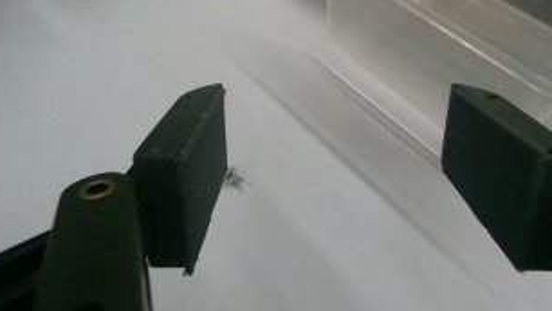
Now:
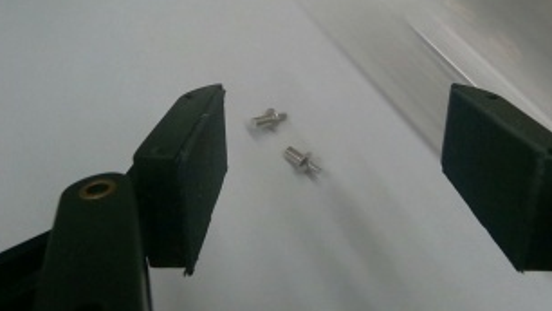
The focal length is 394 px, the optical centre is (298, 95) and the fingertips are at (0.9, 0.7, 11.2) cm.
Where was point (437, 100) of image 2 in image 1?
[346, 121]
